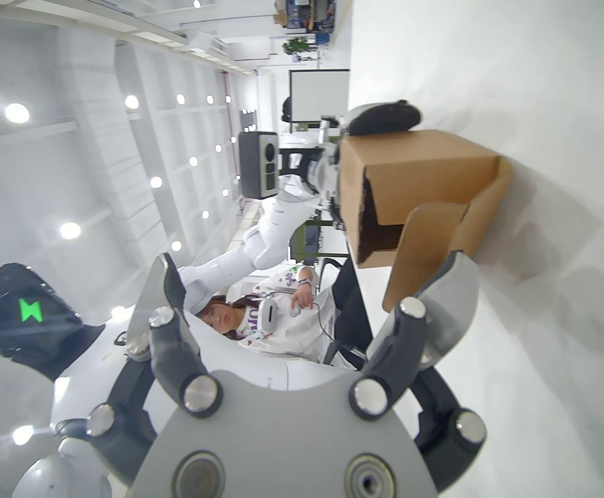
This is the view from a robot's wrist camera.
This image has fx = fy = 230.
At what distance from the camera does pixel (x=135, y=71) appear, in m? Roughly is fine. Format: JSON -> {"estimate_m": 3.8}
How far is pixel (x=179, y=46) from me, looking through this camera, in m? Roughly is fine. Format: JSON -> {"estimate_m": 4.0}
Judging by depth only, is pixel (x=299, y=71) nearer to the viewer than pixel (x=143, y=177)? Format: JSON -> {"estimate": true}
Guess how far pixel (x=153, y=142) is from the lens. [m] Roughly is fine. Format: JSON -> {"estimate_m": 4.3}
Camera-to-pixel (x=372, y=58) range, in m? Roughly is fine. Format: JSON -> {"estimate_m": 0.4}
